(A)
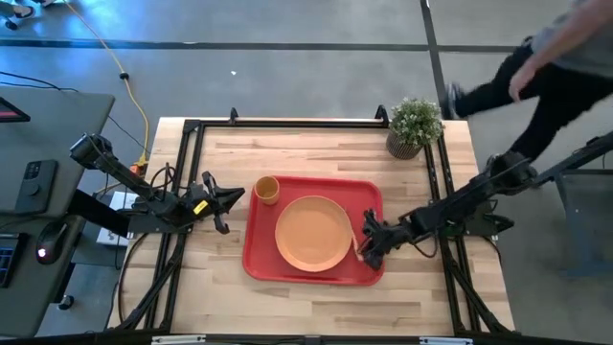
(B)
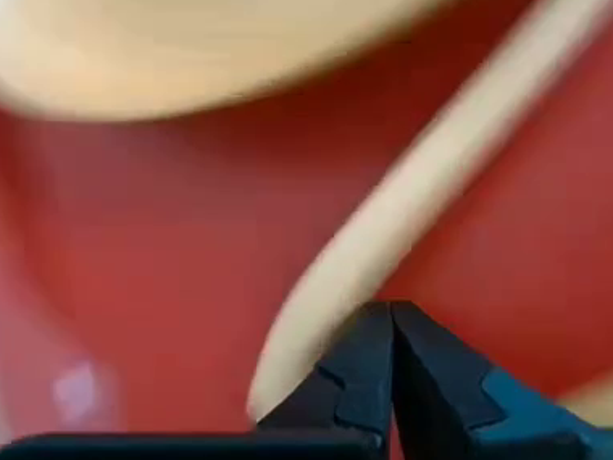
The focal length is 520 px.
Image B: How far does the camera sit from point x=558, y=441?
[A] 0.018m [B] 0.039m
B
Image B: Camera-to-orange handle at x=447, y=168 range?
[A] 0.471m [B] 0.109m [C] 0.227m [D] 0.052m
B
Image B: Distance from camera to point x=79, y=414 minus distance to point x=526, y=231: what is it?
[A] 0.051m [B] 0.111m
A
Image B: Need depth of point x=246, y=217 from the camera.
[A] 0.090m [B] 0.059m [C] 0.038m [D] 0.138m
D
